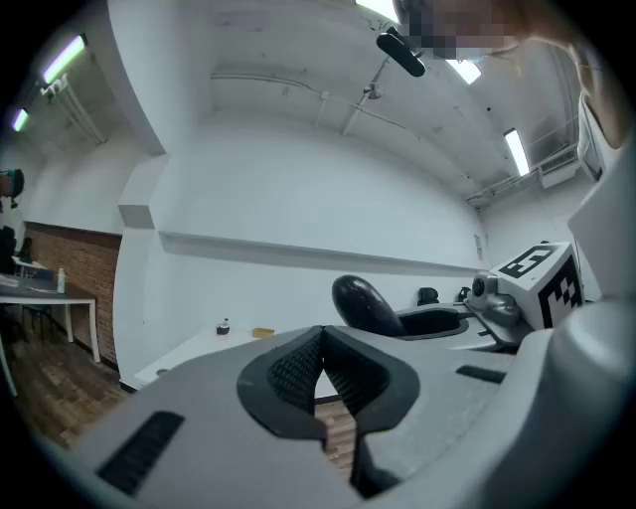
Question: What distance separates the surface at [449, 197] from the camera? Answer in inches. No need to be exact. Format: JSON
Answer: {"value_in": 90}

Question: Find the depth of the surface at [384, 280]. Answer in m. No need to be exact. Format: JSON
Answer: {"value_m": 1.57}

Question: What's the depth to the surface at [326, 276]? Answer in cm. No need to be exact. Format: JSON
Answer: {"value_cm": 140}

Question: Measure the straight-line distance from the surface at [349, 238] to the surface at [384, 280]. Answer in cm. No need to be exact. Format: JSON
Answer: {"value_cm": 65}

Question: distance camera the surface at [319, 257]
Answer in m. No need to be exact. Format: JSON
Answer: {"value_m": 1.42}

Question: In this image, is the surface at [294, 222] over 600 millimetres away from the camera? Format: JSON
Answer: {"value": true}

